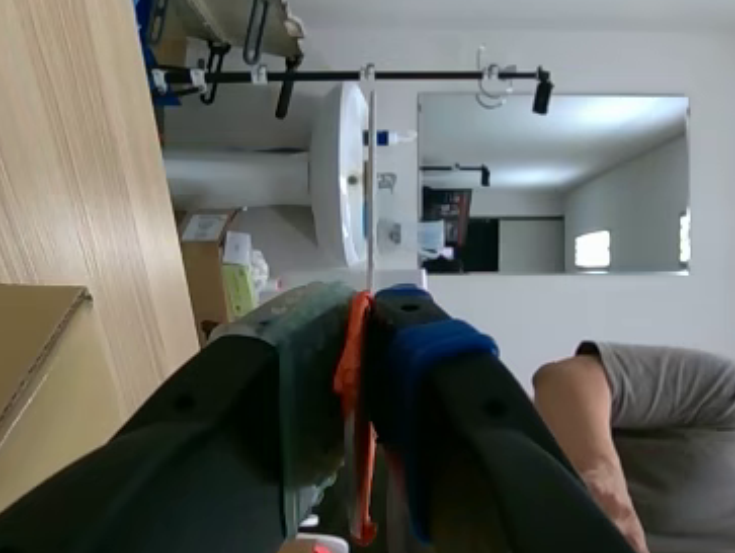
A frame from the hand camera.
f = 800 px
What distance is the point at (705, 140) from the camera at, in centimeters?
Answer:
It's about 249.5 centimeters away.
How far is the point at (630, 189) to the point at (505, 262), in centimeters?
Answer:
The distance is about 54.8 centimeters.
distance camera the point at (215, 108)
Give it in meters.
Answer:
Roughly 2.464 meters.
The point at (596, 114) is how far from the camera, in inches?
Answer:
I'd say 102.9 inches.
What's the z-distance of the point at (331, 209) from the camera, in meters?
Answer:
Depth: 2.274 meters.
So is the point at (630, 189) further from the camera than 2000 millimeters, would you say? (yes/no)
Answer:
Yes.
